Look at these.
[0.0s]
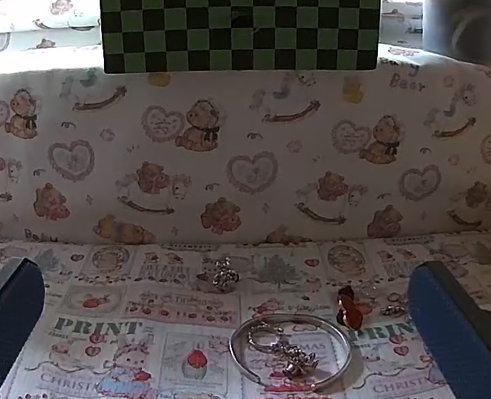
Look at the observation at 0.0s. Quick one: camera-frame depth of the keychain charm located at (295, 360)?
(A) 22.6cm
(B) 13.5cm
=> (A) 22.6cm
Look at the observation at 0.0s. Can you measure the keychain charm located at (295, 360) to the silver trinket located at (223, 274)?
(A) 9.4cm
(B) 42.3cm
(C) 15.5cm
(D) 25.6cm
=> (A) 9.4cm
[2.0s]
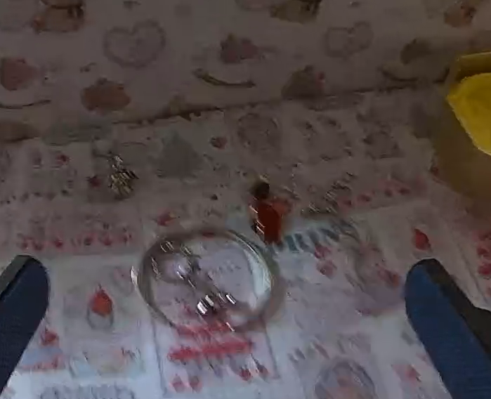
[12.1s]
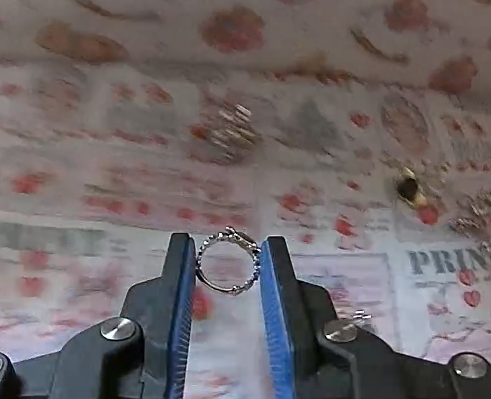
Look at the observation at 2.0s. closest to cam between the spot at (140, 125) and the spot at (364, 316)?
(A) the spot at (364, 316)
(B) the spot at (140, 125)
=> (A) the spot at (364, 316)
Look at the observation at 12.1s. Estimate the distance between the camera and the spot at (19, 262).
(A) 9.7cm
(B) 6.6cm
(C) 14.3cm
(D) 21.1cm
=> (C) 14.3cm
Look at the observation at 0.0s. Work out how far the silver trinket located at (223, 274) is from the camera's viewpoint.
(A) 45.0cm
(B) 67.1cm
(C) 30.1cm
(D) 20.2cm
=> (C) 30.1cm
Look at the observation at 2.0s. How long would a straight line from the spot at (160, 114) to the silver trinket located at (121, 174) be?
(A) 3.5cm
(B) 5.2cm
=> (B) 5.2cm
